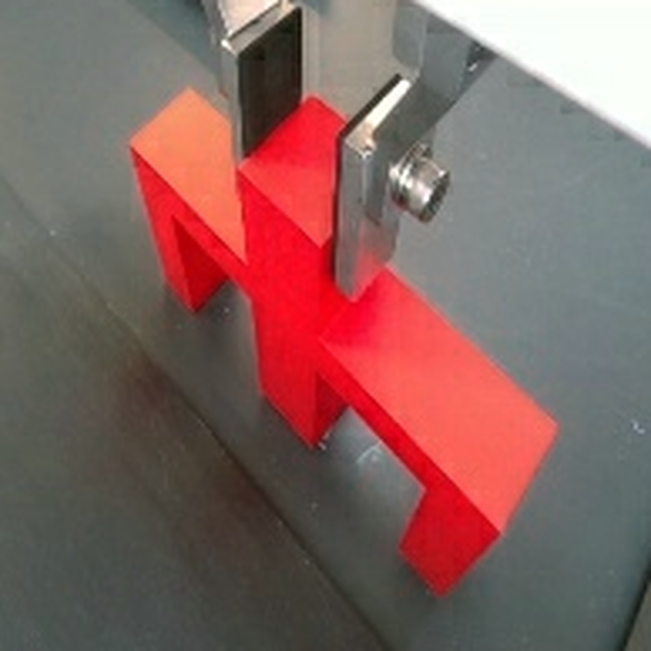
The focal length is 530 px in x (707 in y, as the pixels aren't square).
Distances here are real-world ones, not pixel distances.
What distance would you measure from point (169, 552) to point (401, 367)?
0.080m

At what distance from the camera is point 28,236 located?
227mm

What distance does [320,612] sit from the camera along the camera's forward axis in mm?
172

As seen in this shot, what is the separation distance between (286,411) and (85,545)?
91 mm

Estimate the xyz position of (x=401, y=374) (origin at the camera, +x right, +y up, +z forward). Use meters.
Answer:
(0.021, -0.010, 0.150)

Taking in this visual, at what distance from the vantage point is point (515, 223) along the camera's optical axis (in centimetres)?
27.2

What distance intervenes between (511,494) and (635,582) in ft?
0.356

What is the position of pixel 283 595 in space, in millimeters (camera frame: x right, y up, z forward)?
(-14, -65, 168)

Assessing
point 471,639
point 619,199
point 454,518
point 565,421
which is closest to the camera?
point 454,518

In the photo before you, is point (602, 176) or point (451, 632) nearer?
point (451, 632)

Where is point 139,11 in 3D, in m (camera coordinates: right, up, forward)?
(-0.116, 0.147, 0.317)

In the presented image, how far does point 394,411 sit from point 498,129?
197mm

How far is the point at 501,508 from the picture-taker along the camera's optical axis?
0.447 feet

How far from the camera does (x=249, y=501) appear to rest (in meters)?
0.189

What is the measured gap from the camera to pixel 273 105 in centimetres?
13.7

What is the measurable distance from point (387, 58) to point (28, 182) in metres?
0.208

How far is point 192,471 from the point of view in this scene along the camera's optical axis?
7.18 inches

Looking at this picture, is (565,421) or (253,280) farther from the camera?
(565,421)

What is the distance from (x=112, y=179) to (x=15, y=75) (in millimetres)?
90

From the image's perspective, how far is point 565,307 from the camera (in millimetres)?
255

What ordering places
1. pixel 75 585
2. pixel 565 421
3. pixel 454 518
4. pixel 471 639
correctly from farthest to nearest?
pixel 565 421 > pixel 471 639 > pixel 454 518 > pixel 75 585

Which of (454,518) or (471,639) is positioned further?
(471,639)

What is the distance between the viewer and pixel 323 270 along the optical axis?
0.135 metres
